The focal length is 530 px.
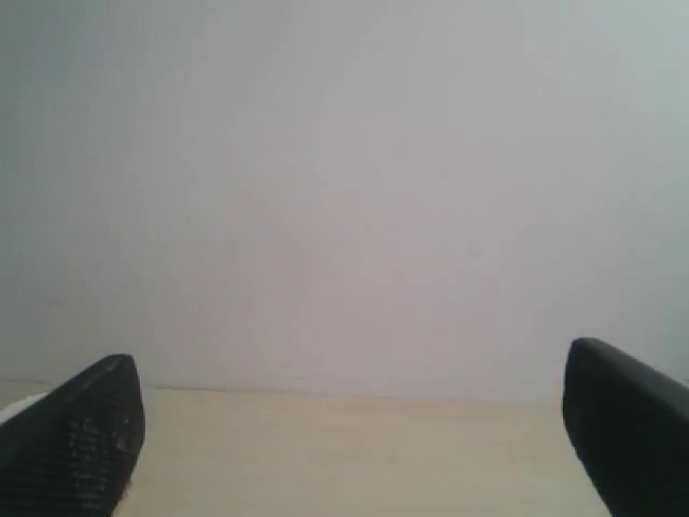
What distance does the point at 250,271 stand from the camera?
0.731 m

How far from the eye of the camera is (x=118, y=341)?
768mm

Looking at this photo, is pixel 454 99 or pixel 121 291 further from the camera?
pixel 121 291

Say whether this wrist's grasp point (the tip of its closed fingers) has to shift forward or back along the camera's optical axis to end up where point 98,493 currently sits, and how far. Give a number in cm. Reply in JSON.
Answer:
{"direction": "back", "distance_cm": 1.9}

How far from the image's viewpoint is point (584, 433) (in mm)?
112

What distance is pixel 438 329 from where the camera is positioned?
73.5 centimetres

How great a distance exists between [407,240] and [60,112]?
0.483 metres

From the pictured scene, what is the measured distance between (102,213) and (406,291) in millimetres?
425

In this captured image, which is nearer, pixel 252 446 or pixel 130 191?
pixel 252 446

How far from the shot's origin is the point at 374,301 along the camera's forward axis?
0.731 m

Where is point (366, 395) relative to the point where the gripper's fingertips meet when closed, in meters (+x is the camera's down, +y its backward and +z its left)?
(0.194, -0.642, -0.032)

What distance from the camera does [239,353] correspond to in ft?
2.499

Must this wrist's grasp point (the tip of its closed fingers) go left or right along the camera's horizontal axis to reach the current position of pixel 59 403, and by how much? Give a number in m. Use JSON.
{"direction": "left", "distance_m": 0.051}

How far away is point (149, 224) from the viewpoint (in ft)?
2.374

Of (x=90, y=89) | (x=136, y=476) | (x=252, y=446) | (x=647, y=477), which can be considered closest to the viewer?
(x=647, y=477)

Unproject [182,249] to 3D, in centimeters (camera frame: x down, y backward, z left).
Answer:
(1.7, -72.9, 22.0)

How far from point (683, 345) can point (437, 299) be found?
1.093ft

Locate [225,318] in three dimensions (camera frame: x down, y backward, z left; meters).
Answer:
(0.115, -0.749, 0.165)

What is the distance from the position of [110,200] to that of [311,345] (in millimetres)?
338

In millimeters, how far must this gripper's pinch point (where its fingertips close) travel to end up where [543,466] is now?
571

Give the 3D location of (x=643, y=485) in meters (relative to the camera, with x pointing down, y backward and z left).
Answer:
(0.043, -0.093, -0.052)

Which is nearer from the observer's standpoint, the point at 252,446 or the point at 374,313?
the point at 252,446

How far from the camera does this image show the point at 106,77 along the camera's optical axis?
2.245 feet

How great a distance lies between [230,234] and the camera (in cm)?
72.0

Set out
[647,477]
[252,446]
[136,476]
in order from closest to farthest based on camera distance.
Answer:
[647,477] → [136,476] → [252,446]

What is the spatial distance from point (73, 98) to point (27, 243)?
21.3 centimetres

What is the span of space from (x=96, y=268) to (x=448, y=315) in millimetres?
491
